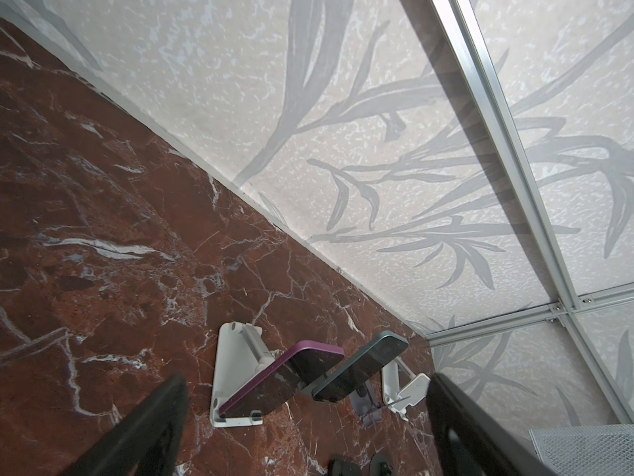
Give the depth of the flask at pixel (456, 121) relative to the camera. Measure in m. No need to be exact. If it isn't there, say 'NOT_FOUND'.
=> NOT_FOUND
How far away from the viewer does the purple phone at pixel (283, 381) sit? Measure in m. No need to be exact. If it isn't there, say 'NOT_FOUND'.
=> 0.28 metres.
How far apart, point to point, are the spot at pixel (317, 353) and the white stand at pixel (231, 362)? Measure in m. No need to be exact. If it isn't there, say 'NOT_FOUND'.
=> 0.14 metres.
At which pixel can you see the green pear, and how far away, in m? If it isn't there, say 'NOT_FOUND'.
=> NOT_FOUND
